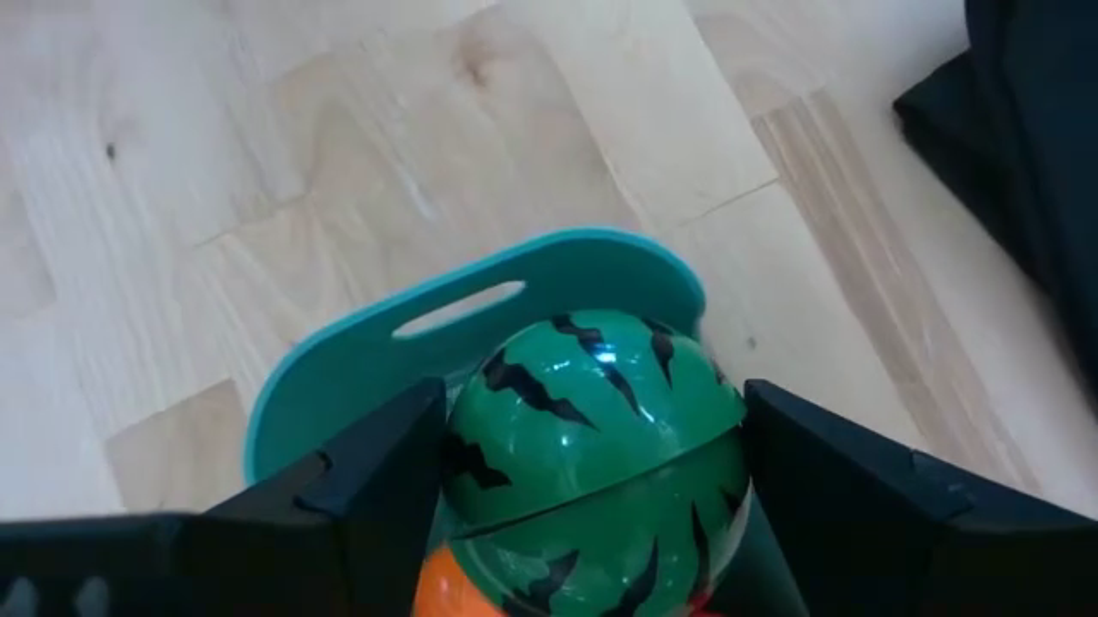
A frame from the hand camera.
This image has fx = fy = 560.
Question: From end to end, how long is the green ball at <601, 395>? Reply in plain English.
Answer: close to 4.6 cm

